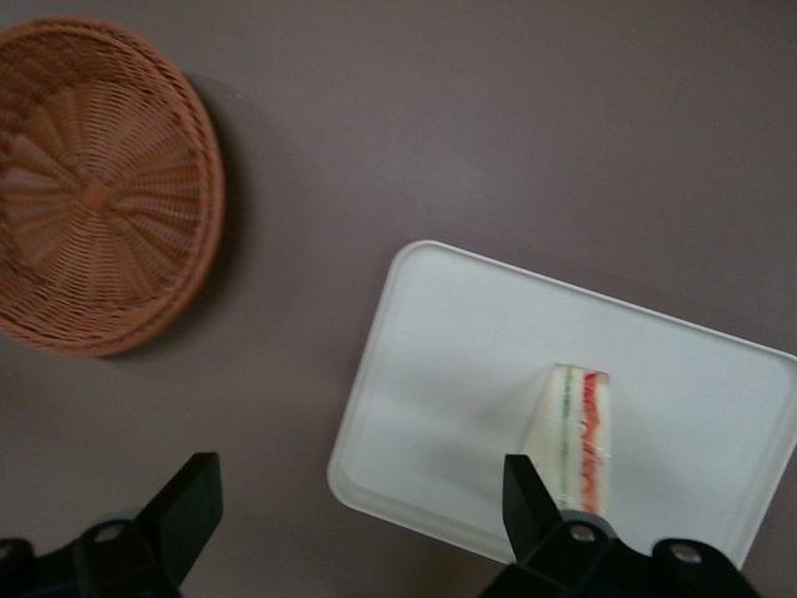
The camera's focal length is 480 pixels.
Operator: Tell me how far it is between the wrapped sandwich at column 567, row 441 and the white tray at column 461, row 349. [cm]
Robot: ~12.0 cm
